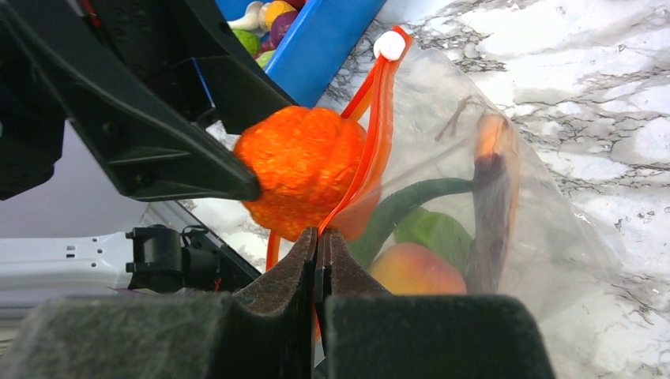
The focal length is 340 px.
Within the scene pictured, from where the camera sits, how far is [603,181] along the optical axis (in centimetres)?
31.6

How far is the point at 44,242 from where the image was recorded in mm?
397

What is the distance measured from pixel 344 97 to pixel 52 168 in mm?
371

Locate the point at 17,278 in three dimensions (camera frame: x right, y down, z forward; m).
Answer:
(-0.353, 0.095, 0.373)

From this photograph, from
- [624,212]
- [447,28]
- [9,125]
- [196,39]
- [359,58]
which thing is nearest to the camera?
[196,39]

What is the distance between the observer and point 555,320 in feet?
1.012

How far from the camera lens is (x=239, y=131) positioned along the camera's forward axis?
0.713 ft

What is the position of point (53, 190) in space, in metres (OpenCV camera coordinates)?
(-0.519, -0.002, 0.618)

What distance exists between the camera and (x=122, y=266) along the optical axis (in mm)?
432

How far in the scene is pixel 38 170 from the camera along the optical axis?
247mm

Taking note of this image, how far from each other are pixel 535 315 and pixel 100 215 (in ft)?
2.529

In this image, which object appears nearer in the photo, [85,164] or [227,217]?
[227,217]

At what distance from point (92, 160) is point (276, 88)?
24.82 inches

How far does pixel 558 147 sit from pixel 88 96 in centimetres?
38.7

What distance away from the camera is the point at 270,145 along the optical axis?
15.5cm

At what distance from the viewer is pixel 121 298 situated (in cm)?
3.4

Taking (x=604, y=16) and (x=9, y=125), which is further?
(x=604, y=16)
